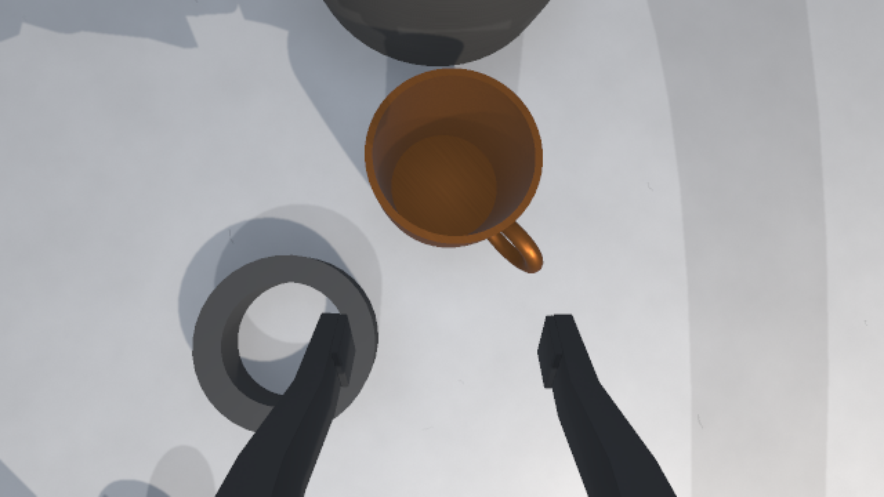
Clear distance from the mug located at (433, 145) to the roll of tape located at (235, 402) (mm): 45
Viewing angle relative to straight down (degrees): 6
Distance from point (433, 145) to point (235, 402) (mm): 208
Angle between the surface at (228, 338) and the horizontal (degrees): 89
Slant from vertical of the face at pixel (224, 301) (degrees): 90
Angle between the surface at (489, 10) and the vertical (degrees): 7
